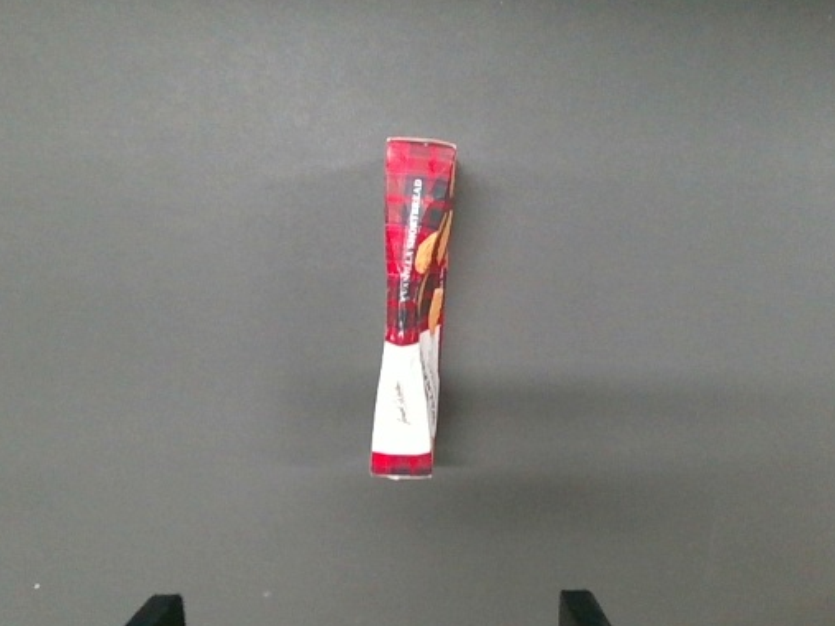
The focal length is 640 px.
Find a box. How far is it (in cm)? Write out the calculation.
Position in the image: (410, 307)
Endpoints: (401, 479), (422, 138)
Size in pixels = √((422 - 401)² + (479 - 138)²) = 342 px
True size ≈ 21.2 cm
Distance = focal length · true size / size in pixels = 640 · 21.2 / 342 = 39.7 cm
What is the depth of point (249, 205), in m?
0.478
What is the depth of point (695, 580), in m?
0.548
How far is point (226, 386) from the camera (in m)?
0.513
